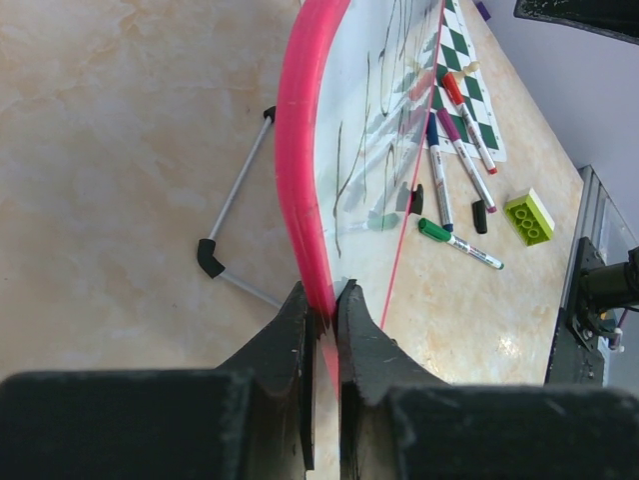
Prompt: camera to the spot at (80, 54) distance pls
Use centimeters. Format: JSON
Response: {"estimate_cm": 27.1}

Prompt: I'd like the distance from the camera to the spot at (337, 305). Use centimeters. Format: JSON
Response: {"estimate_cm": 13.3}

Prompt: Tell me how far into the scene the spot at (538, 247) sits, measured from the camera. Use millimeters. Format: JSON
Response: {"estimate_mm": 592}

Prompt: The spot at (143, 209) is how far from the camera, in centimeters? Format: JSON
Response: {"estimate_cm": 26.7}

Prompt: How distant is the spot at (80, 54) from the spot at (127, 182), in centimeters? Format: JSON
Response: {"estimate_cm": 8.8}

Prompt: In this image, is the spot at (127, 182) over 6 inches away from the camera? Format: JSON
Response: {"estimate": true}

